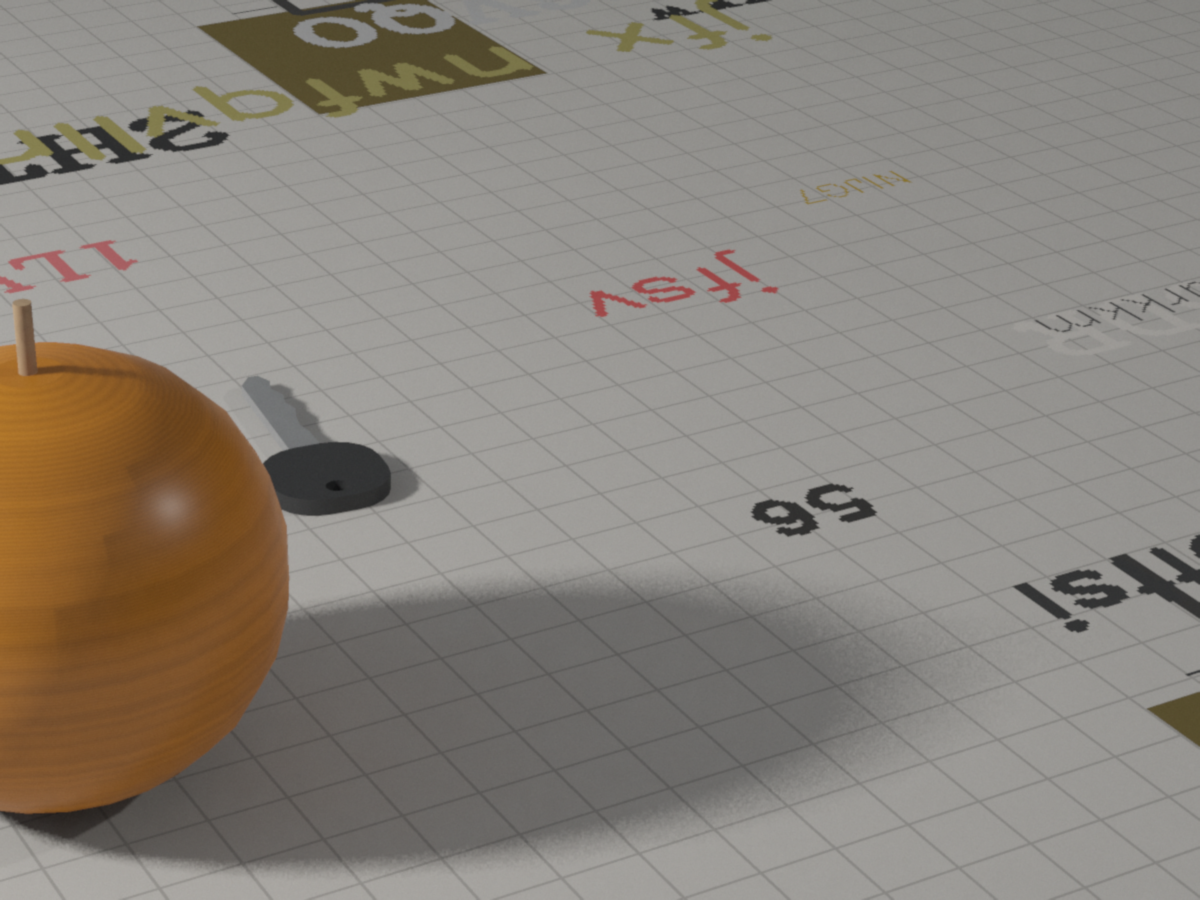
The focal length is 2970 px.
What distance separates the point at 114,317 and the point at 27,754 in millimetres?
193

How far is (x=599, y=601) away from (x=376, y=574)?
1.45 inches

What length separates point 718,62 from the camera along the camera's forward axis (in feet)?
2.306

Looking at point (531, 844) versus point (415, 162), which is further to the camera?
point (415, 162)

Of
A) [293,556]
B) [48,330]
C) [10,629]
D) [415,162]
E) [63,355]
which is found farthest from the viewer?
[415,162]

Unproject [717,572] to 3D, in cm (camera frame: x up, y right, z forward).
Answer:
(-2.0, 1.9, 47.8)

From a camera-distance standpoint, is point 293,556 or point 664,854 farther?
point 293,556

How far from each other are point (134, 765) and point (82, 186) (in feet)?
0.848

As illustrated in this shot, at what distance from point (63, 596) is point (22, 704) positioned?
1.6cm

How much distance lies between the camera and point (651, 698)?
44.3 centimetres

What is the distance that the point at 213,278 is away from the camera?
585mm

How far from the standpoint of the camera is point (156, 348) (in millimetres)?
555

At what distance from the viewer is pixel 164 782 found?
42.2cm

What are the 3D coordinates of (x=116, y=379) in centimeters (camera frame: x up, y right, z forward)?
(0.9, -6.5, 40.0)

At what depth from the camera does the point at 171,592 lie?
38.6 cm

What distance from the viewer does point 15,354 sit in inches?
15.94

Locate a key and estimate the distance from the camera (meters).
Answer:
(314, 463), 0.506 meters

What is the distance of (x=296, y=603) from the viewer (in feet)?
1.537
